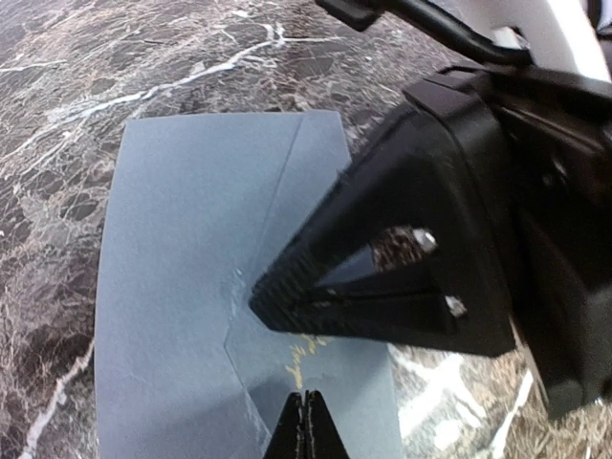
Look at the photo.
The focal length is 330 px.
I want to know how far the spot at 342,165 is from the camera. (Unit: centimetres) 15
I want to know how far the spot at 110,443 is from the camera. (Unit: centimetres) 9
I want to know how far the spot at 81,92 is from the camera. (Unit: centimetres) 15
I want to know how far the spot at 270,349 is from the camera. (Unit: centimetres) 11
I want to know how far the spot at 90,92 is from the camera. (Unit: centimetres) 15
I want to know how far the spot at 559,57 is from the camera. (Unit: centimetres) 4
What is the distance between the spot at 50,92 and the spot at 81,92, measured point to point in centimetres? 3
